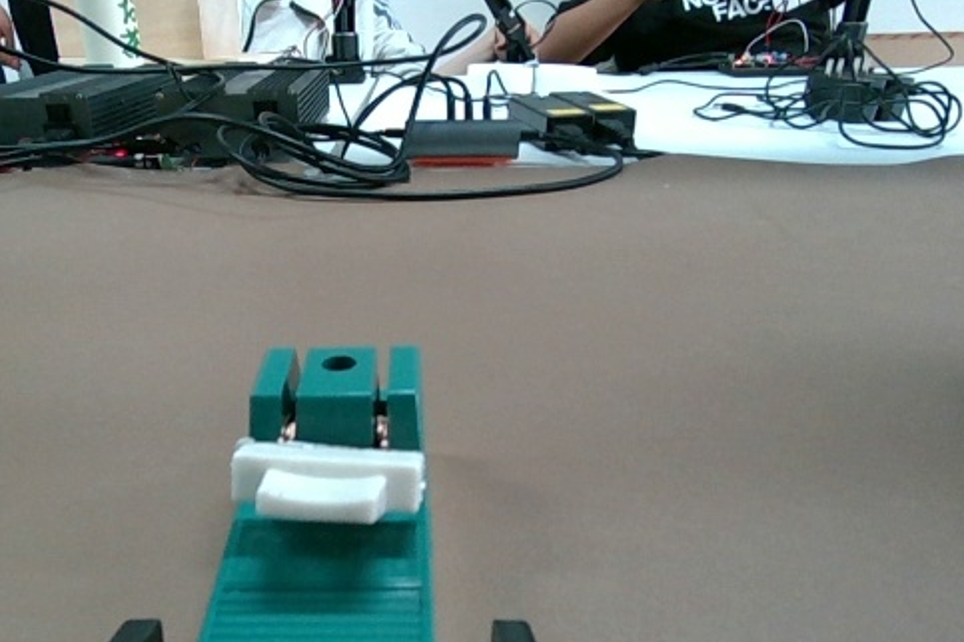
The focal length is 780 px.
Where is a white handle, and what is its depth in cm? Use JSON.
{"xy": [330, 479], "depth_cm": 15.0}
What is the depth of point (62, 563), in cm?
20.4
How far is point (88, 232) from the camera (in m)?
0.471
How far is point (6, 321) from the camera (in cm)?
34.9
